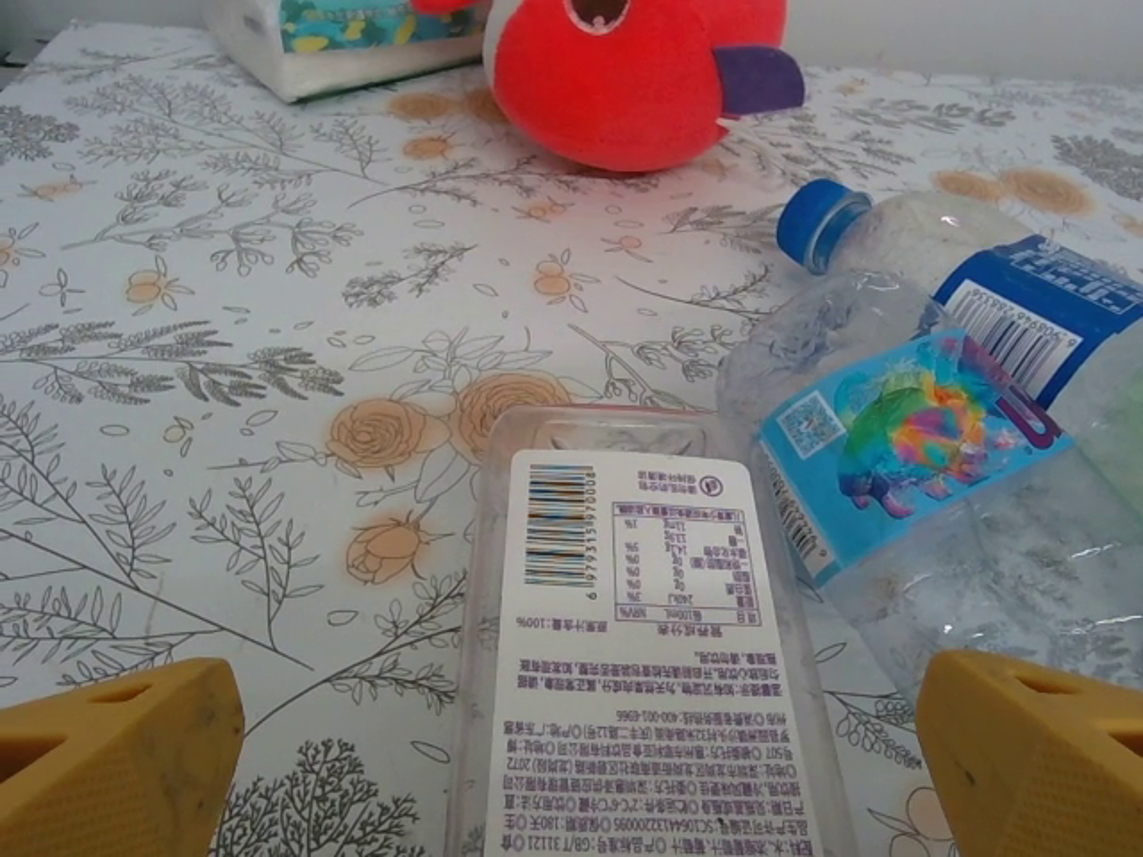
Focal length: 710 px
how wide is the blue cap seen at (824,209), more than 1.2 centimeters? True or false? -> True
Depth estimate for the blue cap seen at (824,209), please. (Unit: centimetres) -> Roughly 24.0 centimeters
